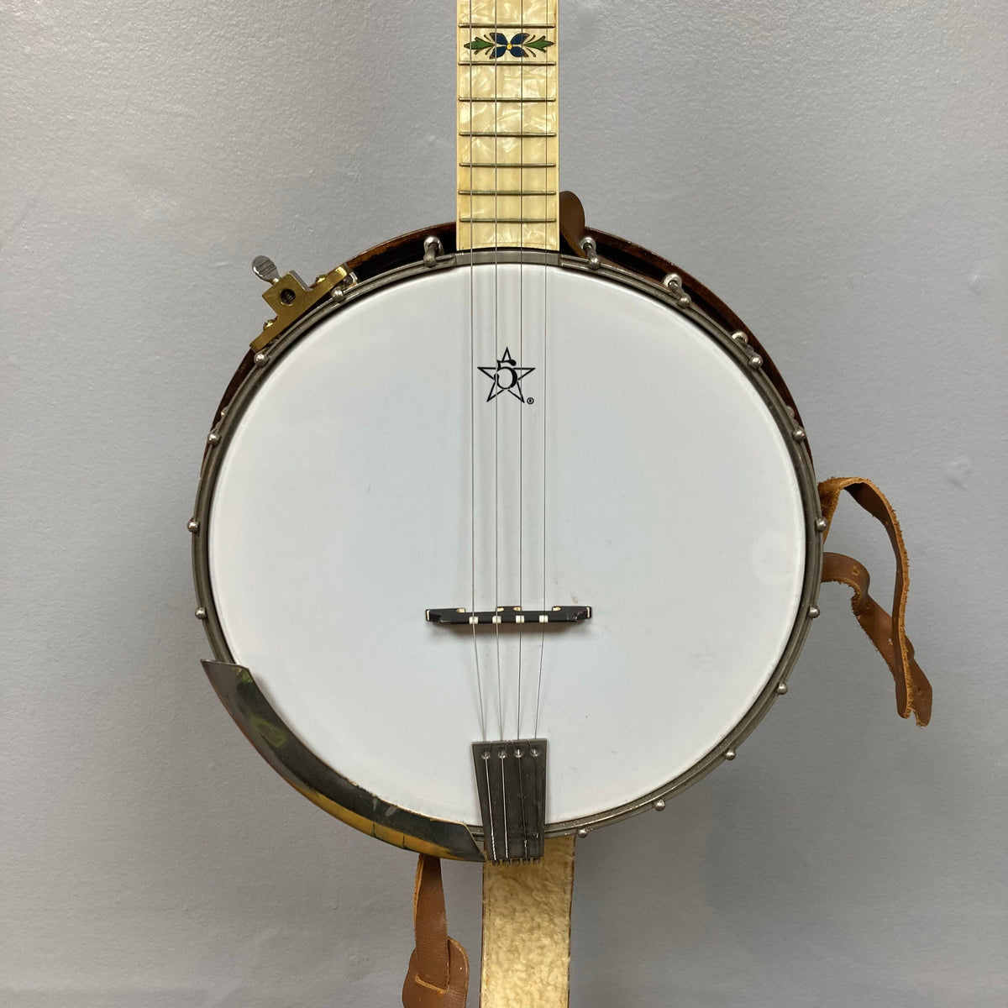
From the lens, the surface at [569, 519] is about 26.8 inches away.
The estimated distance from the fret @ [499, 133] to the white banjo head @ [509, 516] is 6.9 inches.
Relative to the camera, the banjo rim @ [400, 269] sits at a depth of 26.1 inches.
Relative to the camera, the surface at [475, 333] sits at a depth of 26.5 inches.
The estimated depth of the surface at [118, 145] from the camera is 34.3 inches.
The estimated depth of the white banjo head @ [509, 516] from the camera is 26.8 inches.
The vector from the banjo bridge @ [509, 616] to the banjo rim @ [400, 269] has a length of 6.4 inches.
